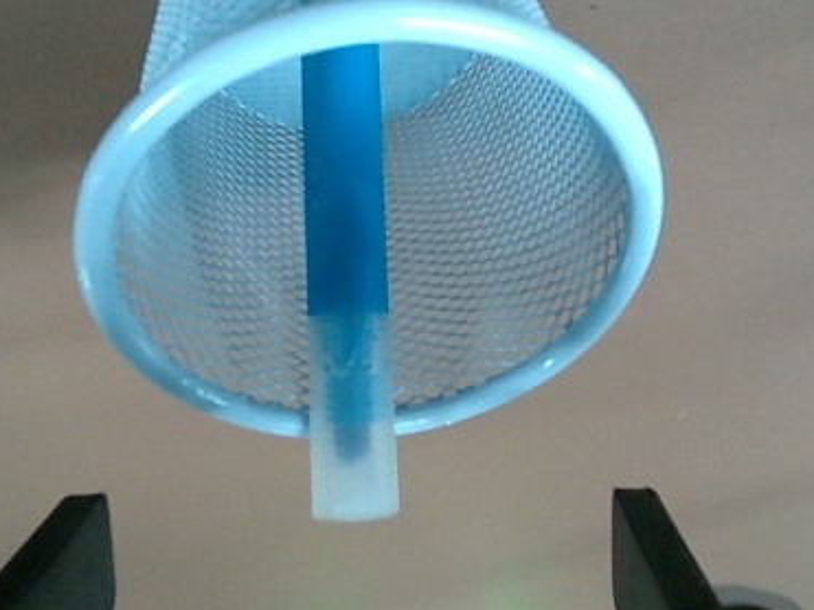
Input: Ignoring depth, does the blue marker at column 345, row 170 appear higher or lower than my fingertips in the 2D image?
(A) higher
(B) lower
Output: (A)
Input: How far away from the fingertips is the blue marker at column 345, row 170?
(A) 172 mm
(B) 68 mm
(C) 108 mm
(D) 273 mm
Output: (B)
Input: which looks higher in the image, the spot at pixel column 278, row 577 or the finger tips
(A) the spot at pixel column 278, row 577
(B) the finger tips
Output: (B)
